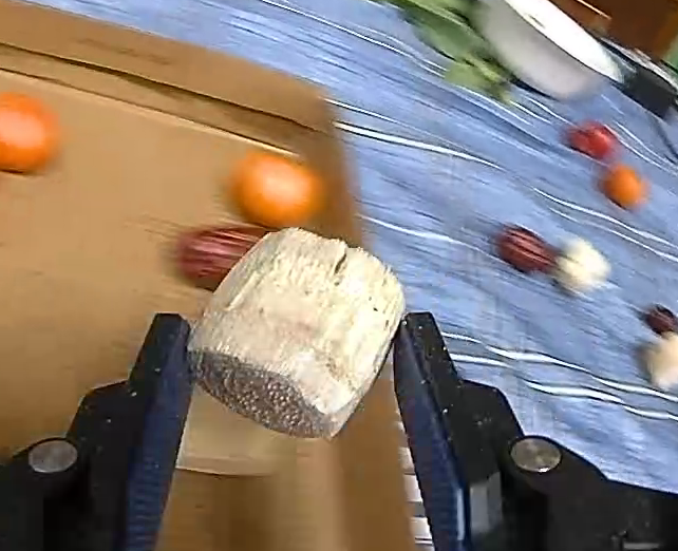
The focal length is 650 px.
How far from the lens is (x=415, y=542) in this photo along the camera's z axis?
6.92 inches

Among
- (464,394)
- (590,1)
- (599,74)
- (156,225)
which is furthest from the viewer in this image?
(590,1)

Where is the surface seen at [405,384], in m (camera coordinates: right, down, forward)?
(0.012, 0.019, 0.113)

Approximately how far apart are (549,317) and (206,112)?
0.667 ft

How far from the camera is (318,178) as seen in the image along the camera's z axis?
29.4cm

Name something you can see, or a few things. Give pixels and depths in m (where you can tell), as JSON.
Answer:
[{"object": "dark red fruit", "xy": [219, 253]}, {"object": "flat cardboard box", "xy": [44, 380], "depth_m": 0.188}]

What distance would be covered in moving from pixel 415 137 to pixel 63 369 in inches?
10.14

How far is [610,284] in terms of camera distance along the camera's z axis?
0.375 metres

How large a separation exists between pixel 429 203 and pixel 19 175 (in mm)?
208

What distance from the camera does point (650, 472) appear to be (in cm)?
28.3

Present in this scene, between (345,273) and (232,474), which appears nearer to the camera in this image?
(345,273)

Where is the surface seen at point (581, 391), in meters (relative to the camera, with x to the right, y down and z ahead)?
(0.118, 0.060, 0.302)

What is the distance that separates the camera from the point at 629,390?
318mm

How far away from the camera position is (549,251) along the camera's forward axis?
1.131 feet

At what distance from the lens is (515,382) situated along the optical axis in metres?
0.285

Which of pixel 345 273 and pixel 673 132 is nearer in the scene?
pixel 345 273

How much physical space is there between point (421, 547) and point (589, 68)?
1.390ft

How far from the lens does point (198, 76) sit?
28.5 cm
